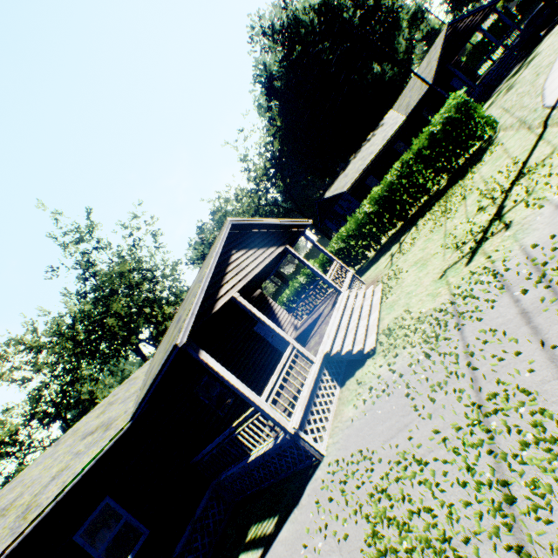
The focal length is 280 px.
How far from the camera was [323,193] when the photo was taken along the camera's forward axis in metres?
32.5

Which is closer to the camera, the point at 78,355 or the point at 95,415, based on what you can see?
the point at 95,415

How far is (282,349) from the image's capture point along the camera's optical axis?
15.7 m

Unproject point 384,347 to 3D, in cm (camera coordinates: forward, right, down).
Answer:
(817, 308, 200)

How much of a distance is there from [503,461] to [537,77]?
19.3 metres

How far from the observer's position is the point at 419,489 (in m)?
4.10

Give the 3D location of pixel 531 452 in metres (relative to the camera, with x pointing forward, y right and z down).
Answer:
(3.24, 2.93, 2.01)

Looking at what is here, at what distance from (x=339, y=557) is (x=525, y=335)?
15.1 ft

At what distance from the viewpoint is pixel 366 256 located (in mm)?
18344

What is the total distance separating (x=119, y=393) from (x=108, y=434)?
5200 mm

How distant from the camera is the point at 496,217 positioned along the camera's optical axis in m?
7.71

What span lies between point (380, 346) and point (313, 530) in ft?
15.7

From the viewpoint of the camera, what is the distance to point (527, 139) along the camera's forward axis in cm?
981

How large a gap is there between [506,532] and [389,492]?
76.5 inches

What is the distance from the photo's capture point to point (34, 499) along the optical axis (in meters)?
7.28

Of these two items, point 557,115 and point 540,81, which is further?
point 540,81

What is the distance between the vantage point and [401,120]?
1112 inches

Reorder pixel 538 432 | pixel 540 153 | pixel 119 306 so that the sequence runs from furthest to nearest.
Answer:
pixel 119 306, pixel 540 153, pixel 538 432

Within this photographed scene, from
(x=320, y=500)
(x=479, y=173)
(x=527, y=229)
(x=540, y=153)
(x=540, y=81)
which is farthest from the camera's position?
(x=540, y=81)

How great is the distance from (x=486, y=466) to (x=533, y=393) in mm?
1130

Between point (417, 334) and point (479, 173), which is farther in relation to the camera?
point (479, 173)

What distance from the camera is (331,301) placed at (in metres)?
14.2

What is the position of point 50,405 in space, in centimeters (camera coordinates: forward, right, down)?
(4350, -3568, 1978)
